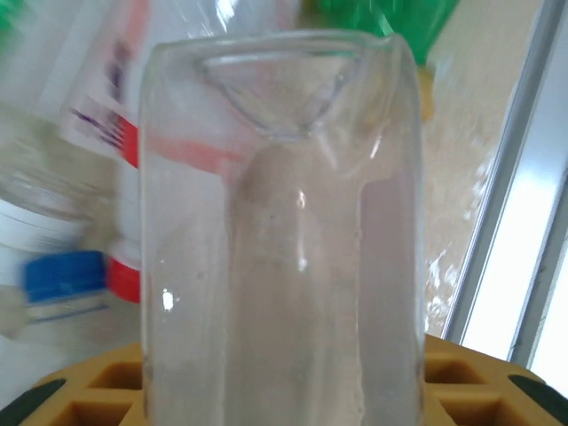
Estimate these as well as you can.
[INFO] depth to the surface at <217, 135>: 0.069 m
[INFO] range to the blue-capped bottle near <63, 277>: 0.138 m
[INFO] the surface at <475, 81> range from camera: 0.157 m
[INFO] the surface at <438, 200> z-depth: 0.154 m
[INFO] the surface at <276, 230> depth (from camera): 0.064 m
